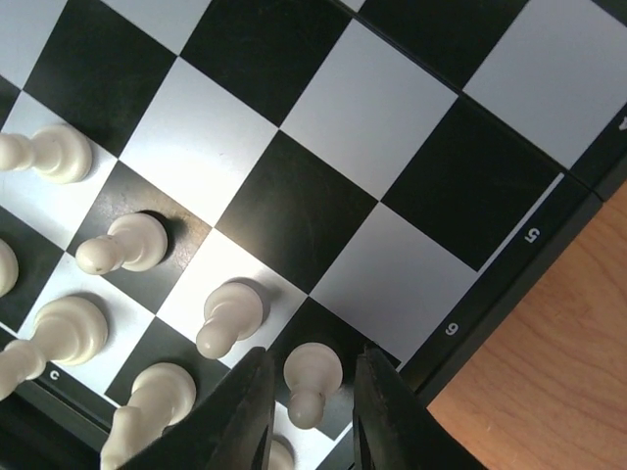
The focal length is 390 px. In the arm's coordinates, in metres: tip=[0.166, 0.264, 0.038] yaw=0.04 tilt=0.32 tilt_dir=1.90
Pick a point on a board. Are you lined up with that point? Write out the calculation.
Board: pixel (410, 108)
Going straight down, the gripper lands at: (321, 356)
Offset right in the image ≈ 0.022 m
Offset up in the image ≈ 0.064 m
Image right, in the arm's axes = (cos(yaw), sin(yaw)) = (cos(0.04), sin(0.04)) = (0.999, 0.040)
Image up, in the arm's axes = (-sin(yaw), cos(yaw)) = (-0.040, 0.999)
Move = offset right · image right + offset up · image up = 0.022 · (0.999, 0.040) + 0.064 · (-0.040, 0.999) = (0.019, 0.065) m
Target = tip + move = (0.166, 0.264) + (0.019, 0.065) = (0.185, 0.329) m
Length of the move = √(0.019² + 0.065²) = 0.068 m
Lined up (within 0.02 m)? 0.068 ≥ 0.02, so no
